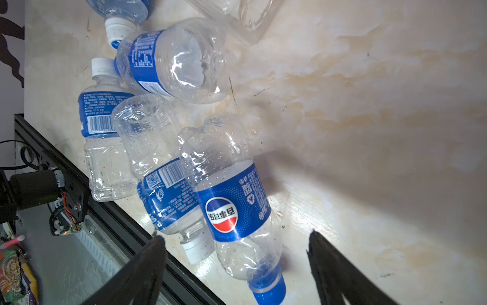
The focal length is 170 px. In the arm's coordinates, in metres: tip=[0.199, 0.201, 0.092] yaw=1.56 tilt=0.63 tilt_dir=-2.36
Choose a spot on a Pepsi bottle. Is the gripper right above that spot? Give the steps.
Pepsi bottle: pixel (231, 211)
Spot straight below the gripper: (257, 215)
Offset right in the image ≈ -0.016 m
Offset up in the image ≈ 0.004 m
Image right, in the arm's axes = (cos(yaw), sin(yaw)) = (cos(1.56), sin(1.56)) = (0.011, 1.000)
Image up, in the arm's axes = (-sin(yaw), cos(yaw)) = (-1.000, 0.011)
Move = offset right · image right + offset up · image up = -0.016 · (0.011, 1.000) + 0.004 · (-1.000, 0.011) = (-0.004, -0.016) m
New position = tip + move = (0.199, 0.201) + (-0.004, -0.016) = (0.195, 0.185) m
Length of the move = √((-0.004)² + (-0.016)²) = 0.016 m
Lined up (within 0.02 m)? 0.016 < 0.02, so yes
